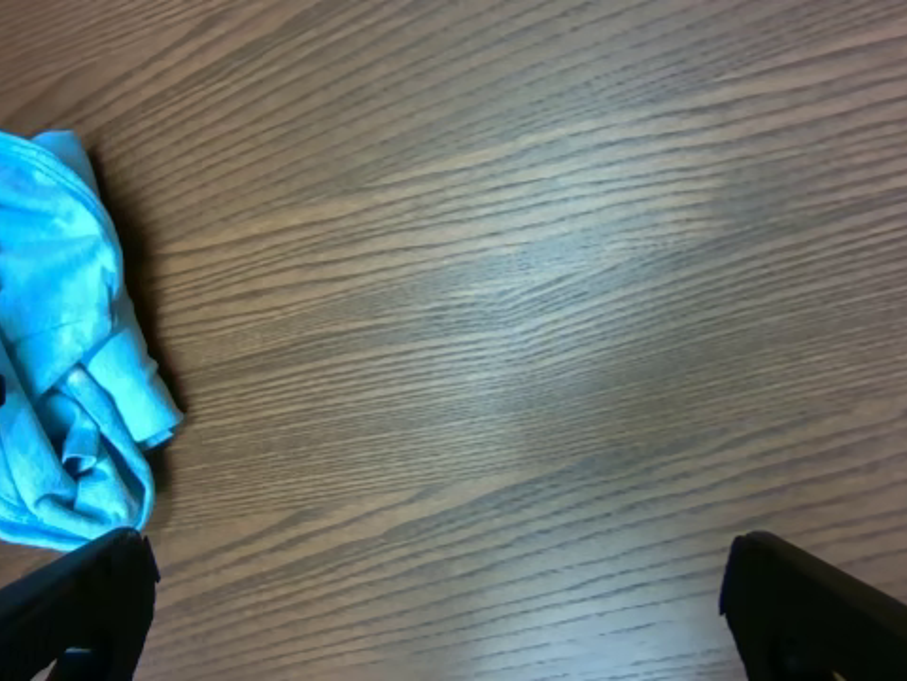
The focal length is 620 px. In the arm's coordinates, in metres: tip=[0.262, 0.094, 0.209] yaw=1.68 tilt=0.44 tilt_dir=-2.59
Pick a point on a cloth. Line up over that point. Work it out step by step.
Cloth: at (0, 286)
Where the gripper would land: (525, 394)
Offset right in the picture ~ -0.263 m
Offset up in the picture ~ 0.052 m
Picture right, in the arm's axes = (cos(yaw), sin(yaw)) = (cos(1.68), sin(1.68)) = (-0.109, 0.994)
Picture up, in the arm's axes = (-sin(yaw), cos(yaw)) = (-0.994, -0.109)
Move = offset right * picture right + offset up * picture up = -0.263 * (-0.109, 0.994) + 0.052 * (-0.994, -0.109) = (-0.023, -0.267) m
New position = tip + move = (0.262, 0.094) + (-0.023, -0.267) = (0.239, -0.173) m
Distance to move = sqrt((-0.023)**2 + (-0.267)**2) = 0.268 m
Lined up already (within 0.02 m)? 0.268 >= 0.02, so no
